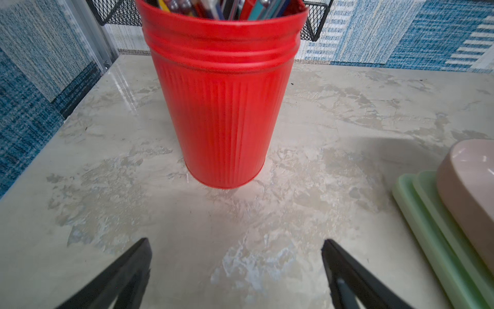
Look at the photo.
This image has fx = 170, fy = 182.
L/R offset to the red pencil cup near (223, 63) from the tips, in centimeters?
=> 0.8 centimeters left
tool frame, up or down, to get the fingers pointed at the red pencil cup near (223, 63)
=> up
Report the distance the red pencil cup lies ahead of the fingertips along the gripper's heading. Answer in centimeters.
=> ~4.0 centimeters
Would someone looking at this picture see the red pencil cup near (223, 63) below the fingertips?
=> no
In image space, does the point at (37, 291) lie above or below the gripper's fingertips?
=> below
